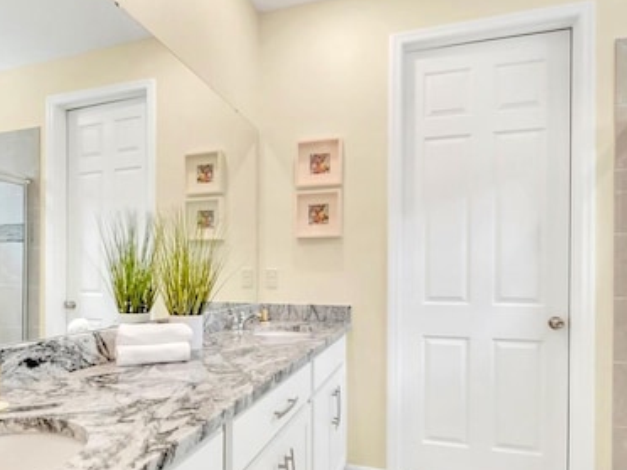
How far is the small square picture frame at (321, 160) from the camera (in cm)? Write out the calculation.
Opposite edges: (319, 138), (319, 187)
Real span ~ 26.4 cm
Span in the image = 187 - 138 = 49 px
Focal length ~ 450 px
Depth = focal length * real span / span in the image = 450 * 26.4 / 49 = 242.4 cm
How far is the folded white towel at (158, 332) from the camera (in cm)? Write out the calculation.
Opposite edges: (116, 335), (192, 332)
Real span ~ 23.6 cm
Span in the image = sqrt((192 - 116)**2 + (335 - 332)**2) = 76 px
Depth = focal length * real span / span in the image = 450 * 23.6 / 76 = 139.7 cm
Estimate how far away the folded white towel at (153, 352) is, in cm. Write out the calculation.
Opposite edges: (115, 356), (191, 352)
Real span ~ 23.1 cm
Span in the image = sqrt((191 - 115)**2 + (356 - 352)**2) = 76 px
Depth = focal length * real span / span in the image = 450 * 23.1 / 76 = 136.8 cm
